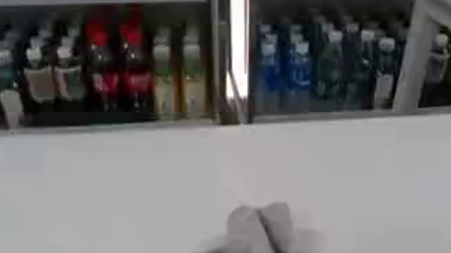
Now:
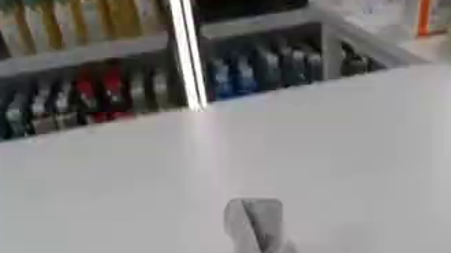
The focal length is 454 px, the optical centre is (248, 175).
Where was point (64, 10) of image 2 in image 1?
out of view
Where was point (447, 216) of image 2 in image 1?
out of view
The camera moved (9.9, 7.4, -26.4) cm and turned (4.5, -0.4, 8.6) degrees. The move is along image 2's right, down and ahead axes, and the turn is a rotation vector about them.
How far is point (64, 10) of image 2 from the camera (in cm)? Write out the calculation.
Match in image 1: out of view, so can't triangulate
Depth ≈ 120.1 cm
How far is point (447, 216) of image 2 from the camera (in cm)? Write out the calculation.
Match in image 1: out of view, so can't triangulate
Depth ≈ 36.0 cm
